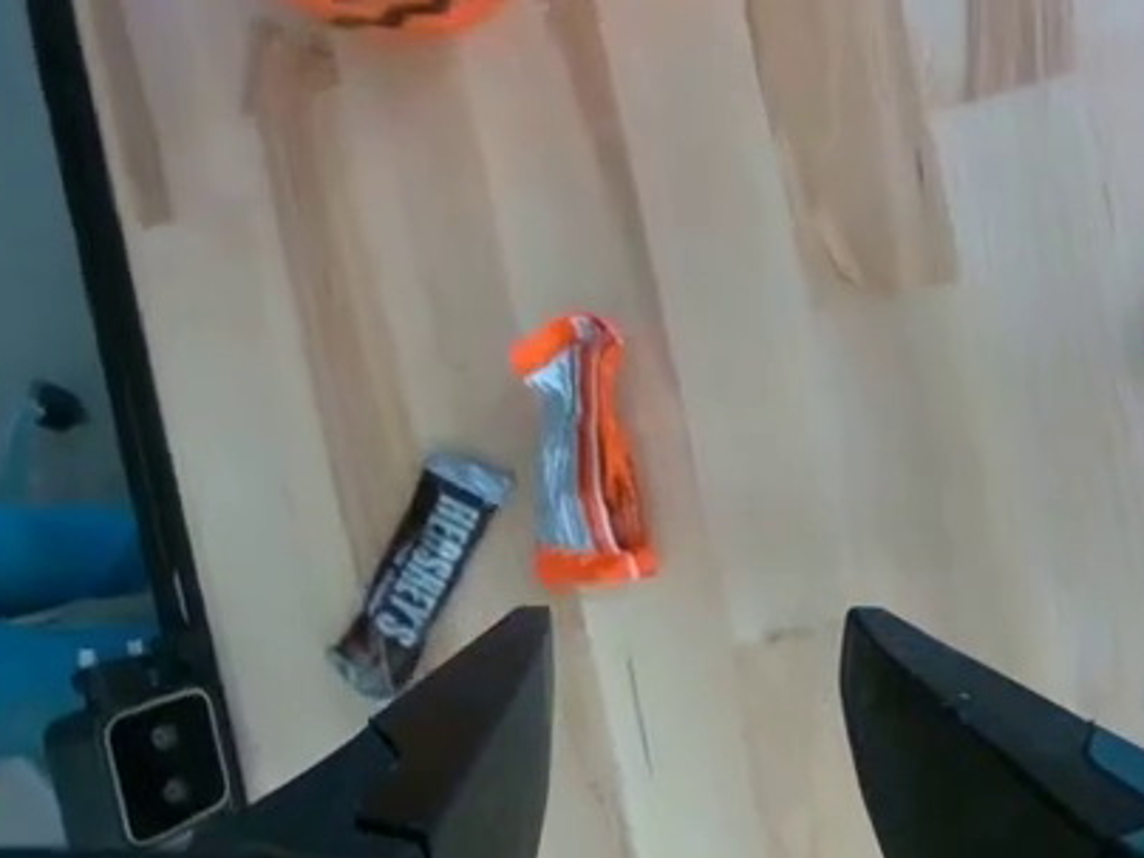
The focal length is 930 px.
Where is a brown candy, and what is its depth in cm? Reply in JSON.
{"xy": [420, 576], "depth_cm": 29.7}
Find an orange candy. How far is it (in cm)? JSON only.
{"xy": [587, 491], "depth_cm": 27.3}
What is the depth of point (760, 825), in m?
0.29
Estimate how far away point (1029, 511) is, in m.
0.26
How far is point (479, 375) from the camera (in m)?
0.30
